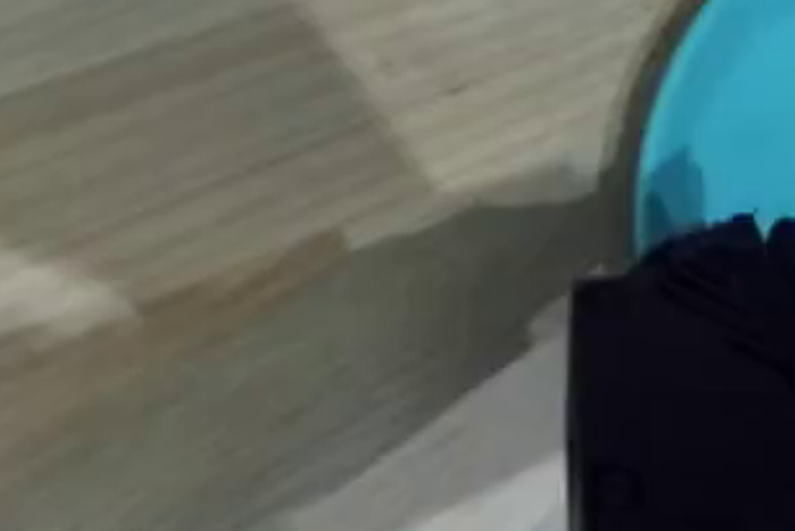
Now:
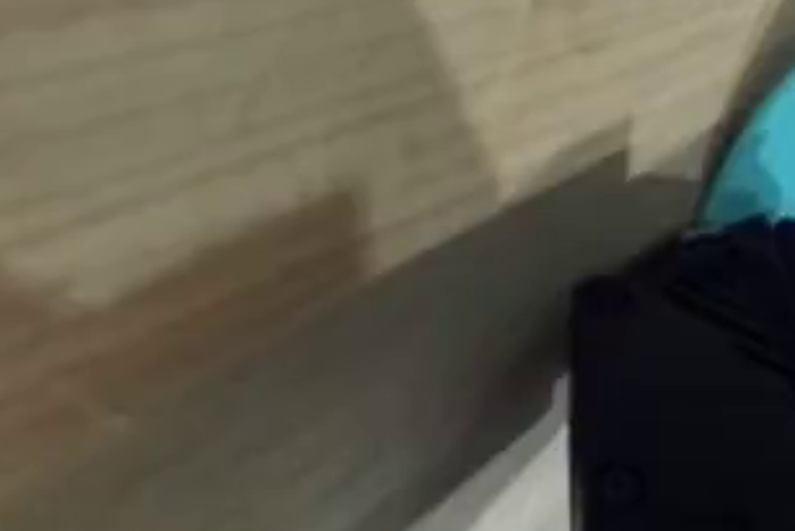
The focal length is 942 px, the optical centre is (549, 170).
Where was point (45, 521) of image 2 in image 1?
[96, 434]
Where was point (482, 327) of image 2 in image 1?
[438, 307]
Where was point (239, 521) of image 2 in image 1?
[252, 448]
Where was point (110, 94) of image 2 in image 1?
[60, 175]
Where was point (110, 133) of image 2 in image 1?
[67, 196]
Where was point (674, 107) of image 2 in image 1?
[589, 116]
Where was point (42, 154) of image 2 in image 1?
[29, 212]
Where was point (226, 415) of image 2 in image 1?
[213, 370]
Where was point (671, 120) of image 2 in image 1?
[590, 127]
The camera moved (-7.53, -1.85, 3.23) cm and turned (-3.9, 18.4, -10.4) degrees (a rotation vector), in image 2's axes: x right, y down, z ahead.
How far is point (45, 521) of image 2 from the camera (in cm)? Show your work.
In image 1: (96, 434)
Lens distortion: small
With the camera's turn undone = (96, 434) rotated by (3.9, -18.4, 10.4) degrees = (-399, 287)
Parallax in x = -399 - 45 = -444 px
Pixels from centre = -399 - 549 = -948 px
Depth = (focal length × move right - pixels from centre × move ahead) / parallax = (942 × (-7.53) - (-948) × 3.23) / (-444) = (-7093.26 - (-3062.04)) / (-444) = -4031.22 / (-444) = 9.1 cm
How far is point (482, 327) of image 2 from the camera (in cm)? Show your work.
In image 1: (438, 307)
Lens distortion: small
With the camera's turn undone = (438, 307) rotated by (3.9, -18.4, 10.4) degrees = (91, 199)
Parallax in x = 91 - 482 = -391 px
Pixels from centre = 91 - 549 = -458 px
Depth = (focal length × move right - pixels from centre × move ahead) / parallax = (942 × (-7.53) - (-458) × 3.23) / (-391) = (-7093.26 - (-1479.34)) / (-391) = -5613.92 / (-391) = 14.4 cm
